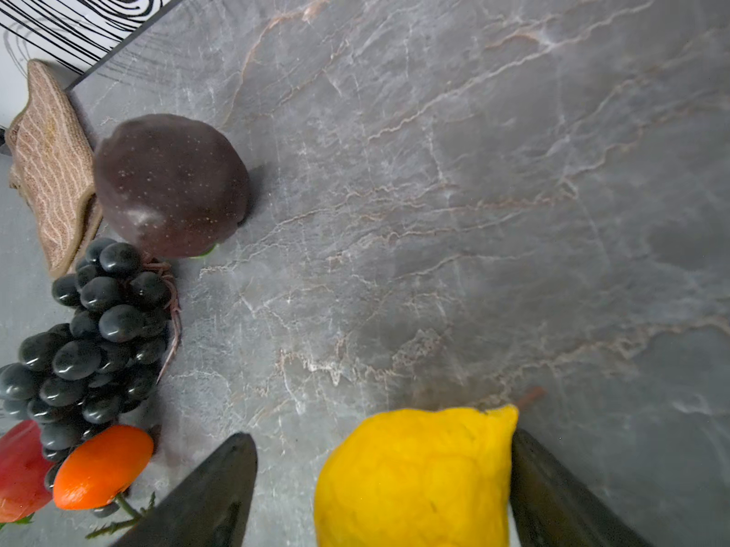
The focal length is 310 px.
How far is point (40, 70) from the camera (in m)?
0.332
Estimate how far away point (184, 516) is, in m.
0.063
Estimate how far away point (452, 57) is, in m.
0.116
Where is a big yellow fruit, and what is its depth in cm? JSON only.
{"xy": [413, 481], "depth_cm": 7.5}
